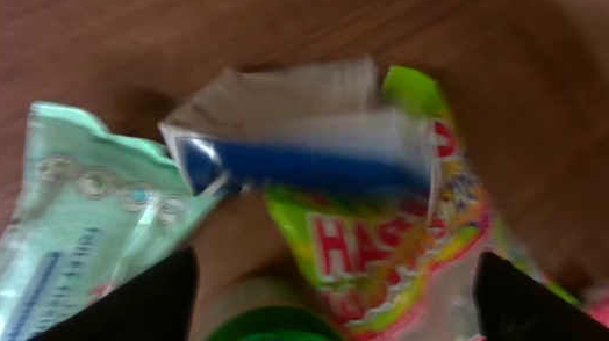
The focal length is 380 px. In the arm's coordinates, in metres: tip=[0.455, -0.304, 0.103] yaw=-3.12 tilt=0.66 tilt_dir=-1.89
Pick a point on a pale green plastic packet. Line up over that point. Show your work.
Pale green plastic packet: pixel (108, 212)
Spot straight below the gripper: (284, 234)
Offset right in the image ≈ -0.084 m
Offset up in the image ≈ 0.011 m
Image right, in the arm's axes = (cos(yaw), sin(yaw)) = (cos(-3.12), sin(-3.12)) = (-1.000, -0.022)
Image up, in the arm's axes = (-sin(yaw), cos(yaw)) = (0.022, -1.000)
Move = offset right × image right + offset up × image up = -0.084 × (-1.000, -0.022) + 0.011 × (0.022, -1.000) = (0.084, -0.009) m
New position = tip + move = (0.455, -0.304) + (0.084, -0.009) = (0.539, -0.313) m
Length of the move = √(0.084² + (-0.009)²) = 0.084 m
Lined up before the move (within 0.02 m)? 0.084 ≥ 0.02, so no
